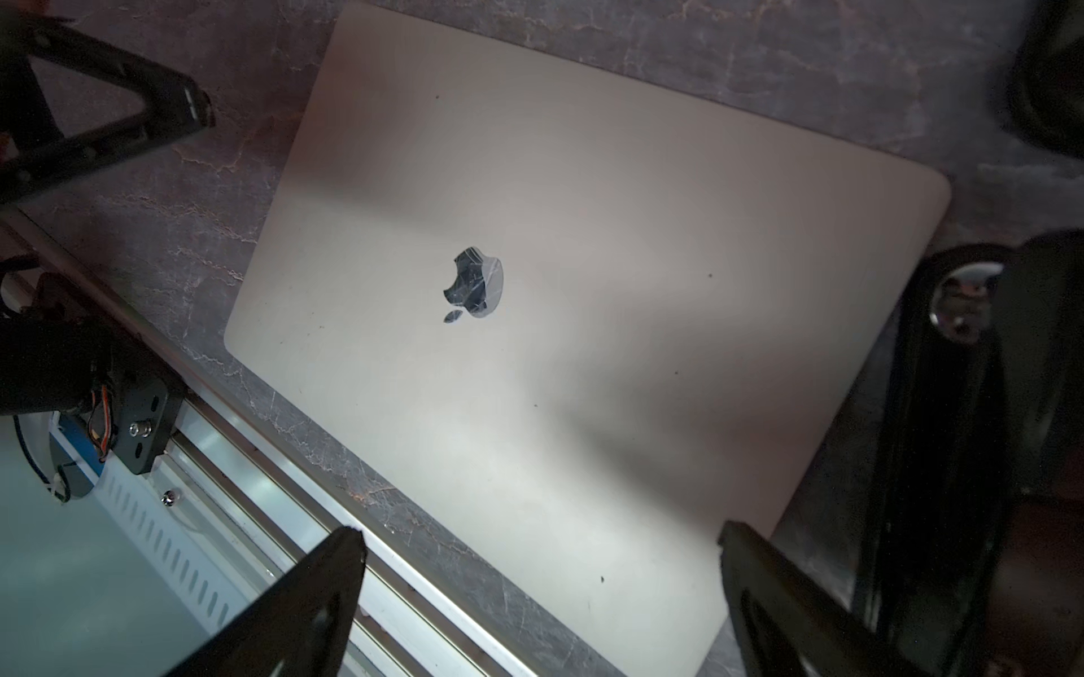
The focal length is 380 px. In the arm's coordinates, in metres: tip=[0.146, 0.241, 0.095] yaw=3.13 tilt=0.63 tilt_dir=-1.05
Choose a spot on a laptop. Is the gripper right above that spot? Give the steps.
Laptop: pixel (577, 276)
Where the gripper would land: (598, 464)
Error right in the image ~ -0.009 m
Error up in the image ~ 0.080 m
Image right, in the arm's axes = (cos(yaw), sin(yaw)) = (cos(3.13), sin(3.13)) = (-1.000, 0.012)
Image up, in the arm's axes = (-sin(yaw), cos(yaw)) = (-0.012, -1.000)
Move = error right * image right + error up * image up = -0.009 * (-1.000, 0.012) + 0.080 * (-0.012, -1.000) = (0.008, -0.080) m
New position = tip + move = (0.146, 0.241) + (0.008, -0.080) = (0.154, 0.161) m
Length of the move = sqrt(0.008**2 + (-0.080)**2) = 0.080 m
Lined up (within 0.02 m)? 0.080 >= 0.02, so no
